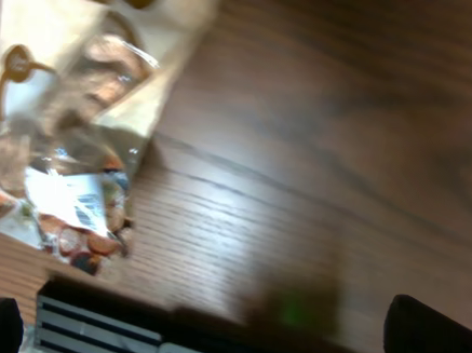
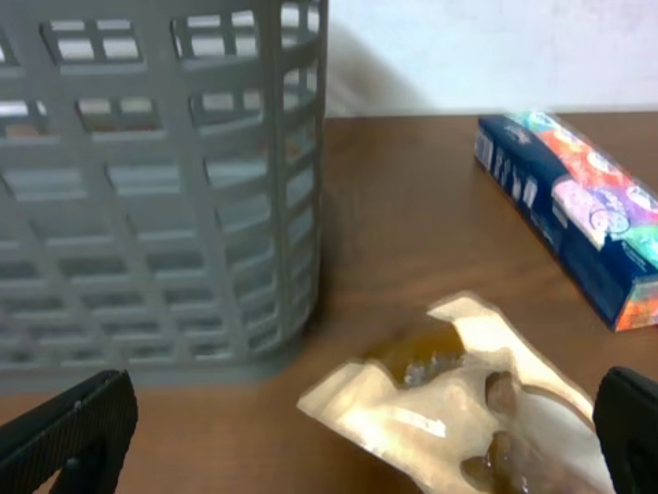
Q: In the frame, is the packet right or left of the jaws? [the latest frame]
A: right
